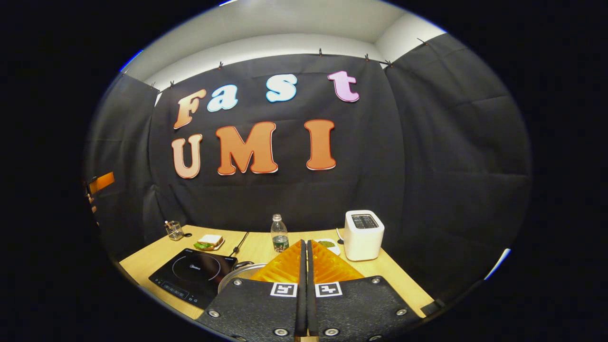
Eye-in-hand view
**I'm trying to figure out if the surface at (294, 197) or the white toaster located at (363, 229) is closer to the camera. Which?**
the white toaster located at (363, 229)

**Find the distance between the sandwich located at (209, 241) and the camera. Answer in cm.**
51.6 cm

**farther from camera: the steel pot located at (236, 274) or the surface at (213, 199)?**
the surface at (213, 199)

